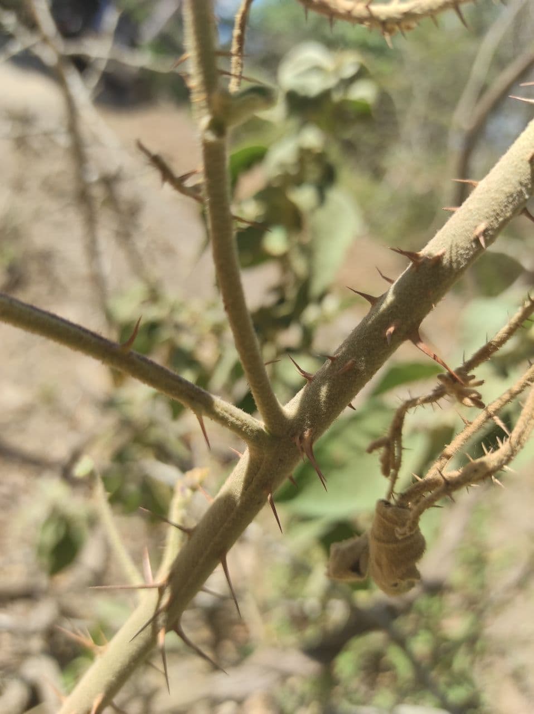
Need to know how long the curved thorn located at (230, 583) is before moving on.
roughly 1.0 centimeters

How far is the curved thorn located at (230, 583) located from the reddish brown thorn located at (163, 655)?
roughly 1.7 centimeters

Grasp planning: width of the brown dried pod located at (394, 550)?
roughly 0.8 centimeters

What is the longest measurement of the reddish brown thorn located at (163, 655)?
roughly 1.1 centimeters

